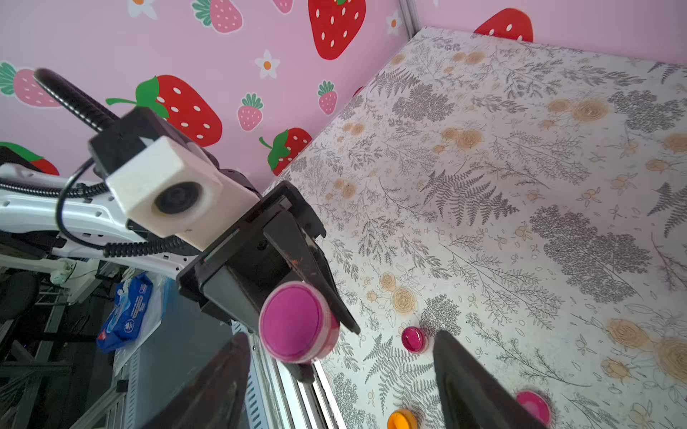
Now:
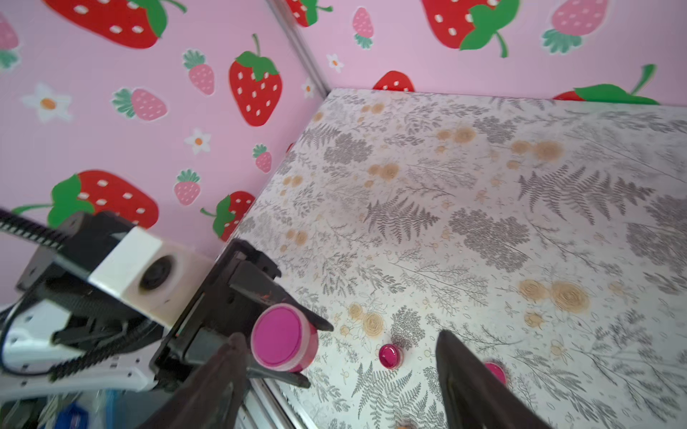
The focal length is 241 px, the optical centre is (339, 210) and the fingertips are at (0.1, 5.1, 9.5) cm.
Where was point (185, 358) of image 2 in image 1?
[203, 290]
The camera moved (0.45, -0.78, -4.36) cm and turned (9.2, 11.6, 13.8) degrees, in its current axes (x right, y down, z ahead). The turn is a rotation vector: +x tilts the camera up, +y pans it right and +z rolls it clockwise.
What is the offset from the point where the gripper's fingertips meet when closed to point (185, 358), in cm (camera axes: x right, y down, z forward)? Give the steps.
Match in image 1: (203, 290)
Lens distortion: small
With the camera's turn undone = (203, 290) rotated by (-9.2, -11.6, -13.8) degrees = (149, 398)
Disparity in y = 398 − 358 = 40 px
Pixels from centre = 398 − 210 = 188 px
Depth = (focal length × move down − pixels from centre × move ahead) / disparity = (241 × (-0.78) − 188 × (-4.36)) / 40 = (-187.98 − (-819.68)) / 40 = 631.7 / 40 = 15.8 cm
Right of the camera ≈ -10.1 cm
Down from the camera ≈ 9.1 cm
Offset = (right, down, depth) − fingertips = (-10.1, 9.1, 15.8) − (0.1, 5.1, 9.5) = (-10.2, 4.0, 6.3) cm
If I closed now, would that point be between the fingertips? no
